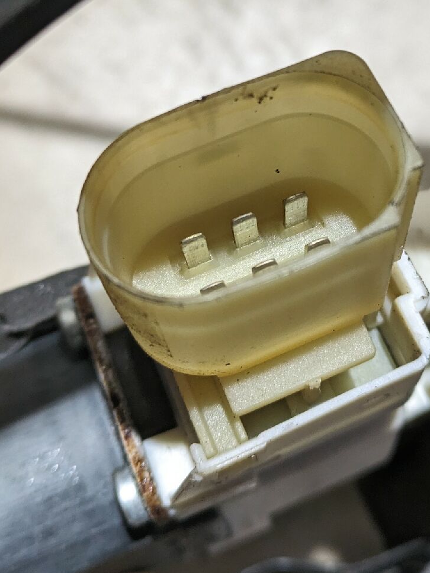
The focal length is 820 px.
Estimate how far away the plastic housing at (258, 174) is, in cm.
8.8
